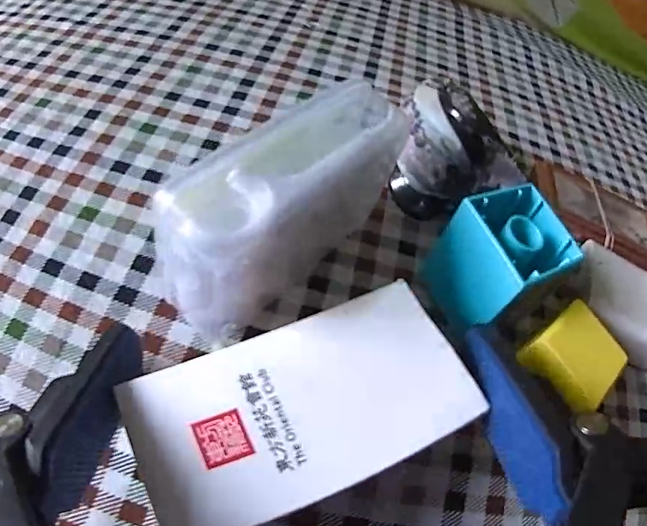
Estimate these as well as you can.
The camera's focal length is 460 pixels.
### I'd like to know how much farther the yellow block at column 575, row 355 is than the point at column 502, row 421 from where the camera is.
My estimate is 27 mm.

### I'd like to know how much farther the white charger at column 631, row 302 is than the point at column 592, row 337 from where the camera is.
My estimate is 23 mm.

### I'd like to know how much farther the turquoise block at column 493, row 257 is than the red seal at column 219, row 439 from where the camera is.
My estimate is 32 mm.

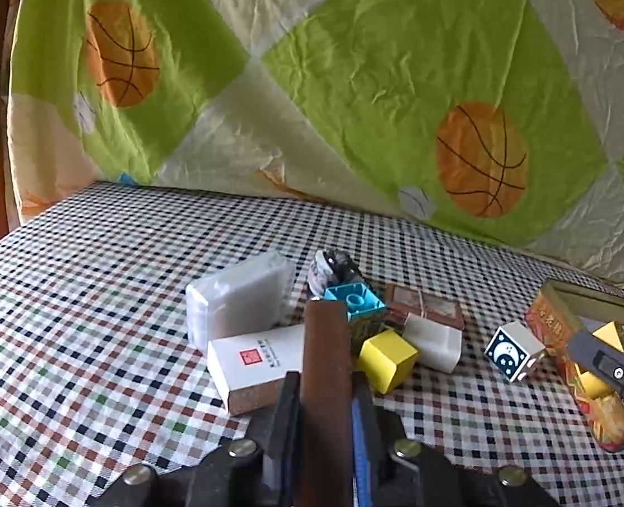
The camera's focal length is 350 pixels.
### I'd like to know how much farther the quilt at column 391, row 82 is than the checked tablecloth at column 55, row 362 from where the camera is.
My estimate is 200 mm.

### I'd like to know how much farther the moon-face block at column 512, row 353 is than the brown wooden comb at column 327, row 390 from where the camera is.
My estimate is 134 mm.

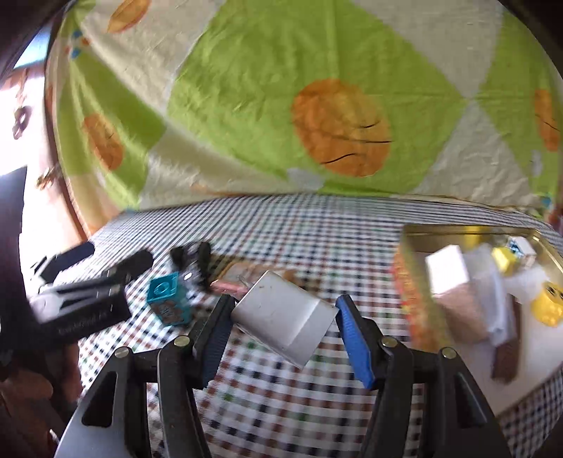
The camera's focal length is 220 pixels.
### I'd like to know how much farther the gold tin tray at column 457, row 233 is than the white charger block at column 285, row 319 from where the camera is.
My estimate is 90 mm.

